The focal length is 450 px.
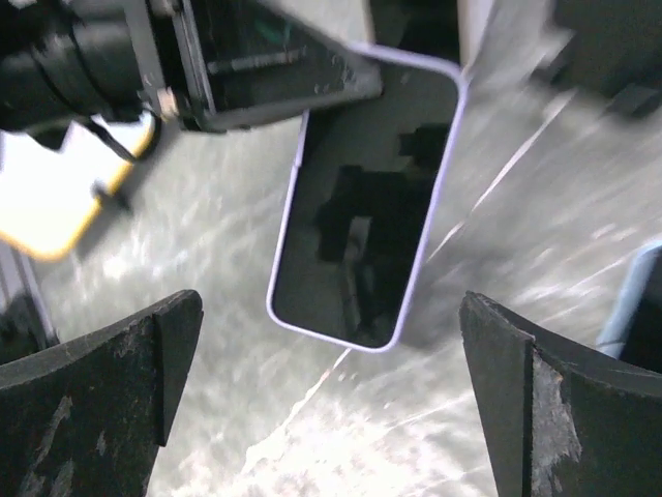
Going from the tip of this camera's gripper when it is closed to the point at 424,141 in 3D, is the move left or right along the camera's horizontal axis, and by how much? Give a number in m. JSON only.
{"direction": "right", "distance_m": 0.044}

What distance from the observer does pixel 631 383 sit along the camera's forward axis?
0.225ft

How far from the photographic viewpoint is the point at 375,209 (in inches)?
8.68

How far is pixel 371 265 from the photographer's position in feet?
0.742

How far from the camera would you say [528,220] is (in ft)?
0.876

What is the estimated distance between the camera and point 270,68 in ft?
0.675

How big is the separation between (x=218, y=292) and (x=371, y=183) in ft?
0.649

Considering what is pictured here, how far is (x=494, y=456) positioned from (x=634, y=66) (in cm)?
22.8

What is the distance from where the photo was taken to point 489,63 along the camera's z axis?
1.054ft

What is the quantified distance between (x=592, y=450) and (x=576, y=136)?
25.2 centimetres

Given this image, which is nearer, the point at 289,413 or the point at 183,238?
the point at 289,413

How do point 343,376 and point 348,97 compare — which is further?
point 343,376

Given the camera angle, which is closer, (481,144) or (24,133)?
(24,133)

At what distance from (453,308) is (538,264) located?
5.5 centimetres

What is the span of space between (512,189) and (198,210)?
275 mm

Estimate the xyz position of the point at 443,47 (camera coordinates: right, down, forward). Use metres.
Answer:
(0.076, -0.136, 0.300)

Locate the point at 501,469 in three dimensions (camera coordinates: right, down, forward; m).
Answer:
(0.042, 0.055, 0.109)

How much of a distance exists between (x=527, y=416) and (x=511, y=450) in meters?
0.015

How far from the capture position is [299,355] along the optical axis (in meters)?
0.310

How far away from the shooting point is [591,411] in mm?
69

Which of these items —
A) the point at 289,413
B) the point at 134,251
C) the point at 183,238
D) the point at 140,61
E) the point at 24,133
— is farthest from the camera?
the point at 134,251

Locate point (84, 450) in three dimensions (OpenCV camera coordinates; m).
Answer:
(-0.047, 0.039, 0.087)

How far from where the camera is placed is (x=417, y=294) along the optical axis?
28.5 cm

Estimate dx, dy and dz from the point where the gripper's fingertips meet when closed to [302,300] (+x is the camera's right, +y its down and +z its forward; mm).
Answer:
(-15, 10, 90)

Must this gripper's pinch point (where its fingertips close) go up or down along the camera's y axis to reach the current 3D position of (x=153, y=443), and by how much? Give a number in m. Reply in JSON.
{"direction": "down", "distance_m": 0.032}

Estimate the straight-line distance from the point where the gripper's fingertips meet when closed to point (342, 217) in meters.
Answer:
0.083

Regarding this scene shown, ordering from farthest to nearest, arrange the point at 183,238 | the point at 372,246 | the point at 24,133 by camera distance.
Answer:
the point at 183,238, the point at 24,133, the point at 372,246
